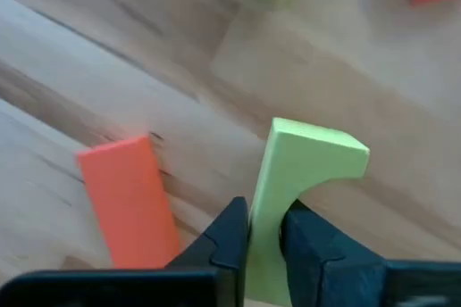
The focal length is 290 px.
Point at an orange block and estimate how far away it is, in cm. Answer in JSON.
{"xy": [118, 165], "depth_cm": 12.2}
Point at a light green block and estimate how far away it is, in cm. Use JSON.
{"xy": [314, 154], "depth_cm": 8.7}
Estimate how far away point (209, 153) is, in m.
0.131
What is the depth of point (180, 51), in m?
0.124
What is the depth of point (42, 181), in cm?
14.3
